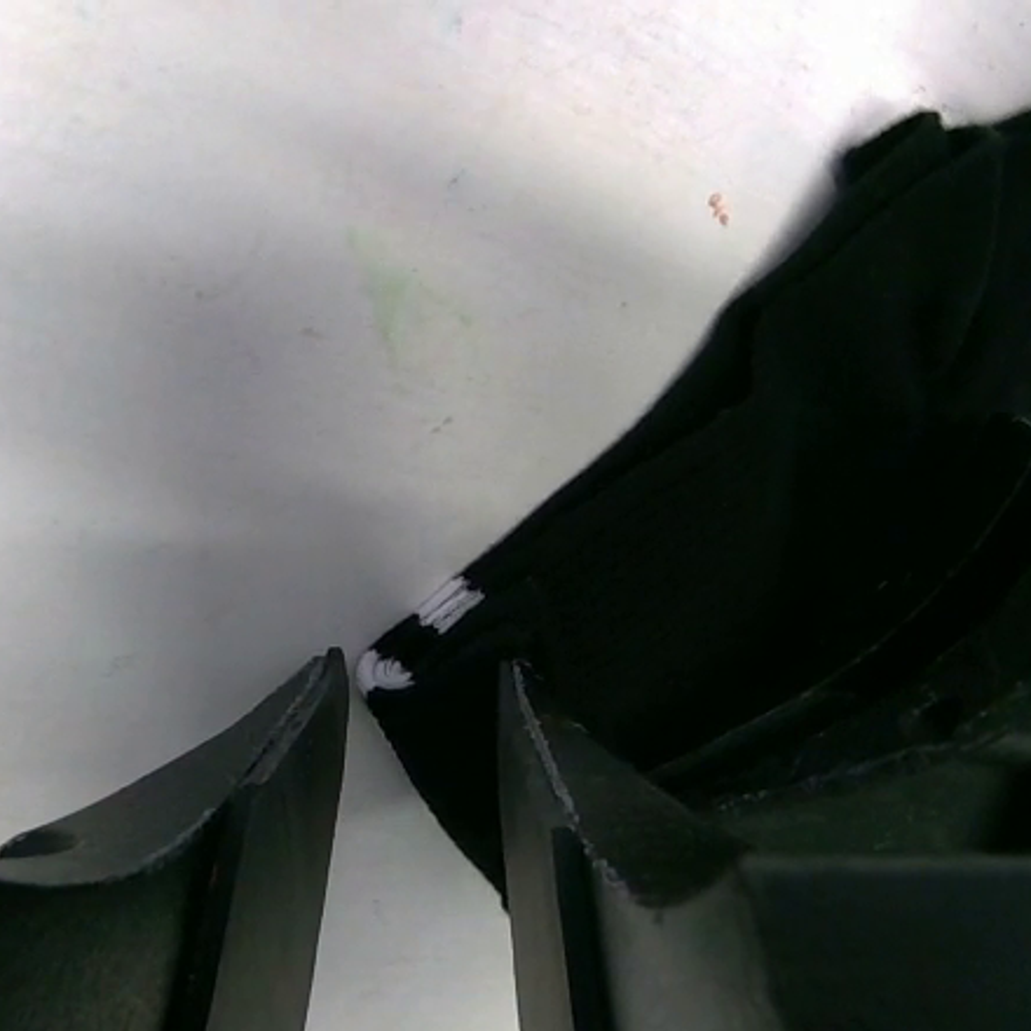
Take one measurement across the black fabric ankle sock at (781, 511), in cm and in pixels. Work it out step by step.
Physical span ≈ 5.8 cm
Edges: (669, 390), (887, 625)
Apparent span = √((887 - 669)² + (625 - 390)²) = 321 px
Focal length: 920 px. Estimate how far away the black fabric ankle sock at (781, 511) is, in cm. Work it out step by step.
Distance = focal length · physical span / apparent span = 920 · 5.8 / 321 = 16.6 cm
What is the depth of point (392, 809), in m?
0.17
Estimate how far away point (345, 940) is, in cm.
17.3
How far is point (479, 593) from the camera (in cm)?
16.0
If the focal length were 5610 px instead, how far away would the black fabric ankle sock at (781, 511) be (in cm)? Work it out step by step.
Distance = focal length · physical span / apparent span = 5610 · 5.8 / 321 = 101.4 cm
